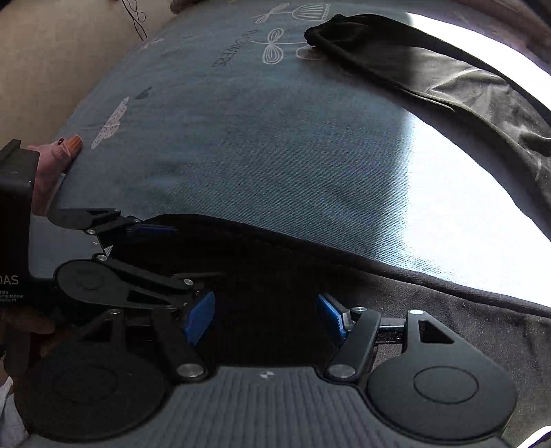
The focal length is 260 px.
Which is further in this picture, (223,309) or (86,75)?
(86,75)

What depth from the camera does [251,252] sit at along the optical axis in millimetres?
221

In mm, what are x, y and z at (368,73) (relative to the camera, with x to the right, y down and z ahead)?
(124, -208, 262)

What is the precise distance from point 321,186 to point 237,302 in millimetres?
127

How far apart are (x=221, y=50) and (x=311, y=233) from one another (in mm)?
403

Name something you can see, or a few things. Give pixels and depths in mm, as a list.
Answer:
- trousers (275, 262): 213 mm

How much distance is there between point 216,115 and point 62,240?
0.24 m

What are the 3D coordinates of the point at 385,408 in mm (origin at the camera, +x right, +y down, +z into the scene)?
(25, 37, 42)

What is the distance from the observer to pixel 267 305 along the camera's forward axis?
204mm

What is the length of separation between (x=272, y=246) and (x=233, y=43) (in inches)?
16.26

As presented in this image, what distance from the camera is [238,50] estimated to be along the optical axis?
362mm

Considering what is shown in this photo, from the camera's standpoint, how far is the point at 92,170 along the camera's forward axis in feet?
1.18

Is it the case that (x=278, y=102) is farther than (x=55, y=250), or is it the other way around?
(x=278, y=102)

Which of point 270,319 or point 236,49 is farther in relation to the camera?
point 236,49

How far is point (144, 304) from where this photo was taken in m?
0.12

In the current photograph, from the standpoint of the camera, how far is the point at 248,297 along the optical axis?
210 mm

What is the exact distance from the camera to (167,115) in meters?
0.34

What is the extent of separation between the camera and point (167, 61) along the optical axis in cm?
43.5
